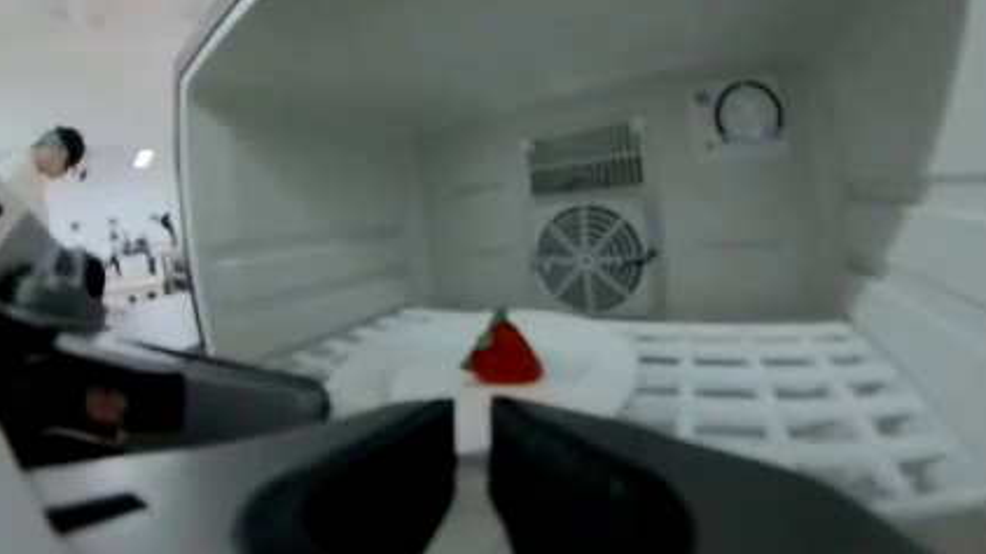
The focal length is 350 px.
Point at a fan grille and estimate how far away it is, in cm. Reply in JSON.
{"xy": [592, 258], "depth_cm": 24.8}
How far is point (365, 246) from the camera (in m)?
0.297
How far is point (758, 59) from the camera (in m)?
0.176
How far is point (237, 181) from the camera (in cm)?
20.9
